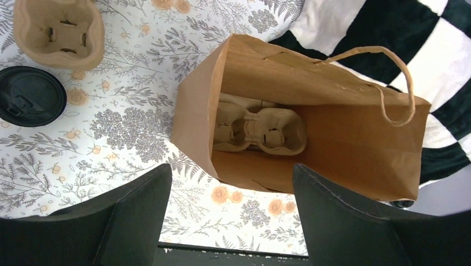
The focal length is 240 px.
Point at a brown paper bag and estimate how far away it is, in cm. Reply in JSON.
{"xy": [364, 148], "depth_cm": 34.7}
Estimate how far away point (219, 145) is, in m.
0.441
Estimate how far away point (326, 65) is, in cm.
22.5
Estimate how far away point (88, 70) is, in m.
0.378
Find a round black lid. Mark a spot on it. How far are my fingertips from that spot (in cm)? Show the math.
Where the fingertips would meet: pixel (233, 165), depth ≈ 14.9 cm
Round black lid: pixel (33, 96), depth ≈ 37.3 cm
Forward = object depth − fingertip depth = 37.3 − 14.9 = 22.4 cm
Right of the fingertips ≈ -31.9 cm
Down from the fingertips ≈ -8.0 cm
Total distance = √(forward² + right² + down²) = √(22.4² + (-31.9)² + (-8.0)²) = 39.8 cm
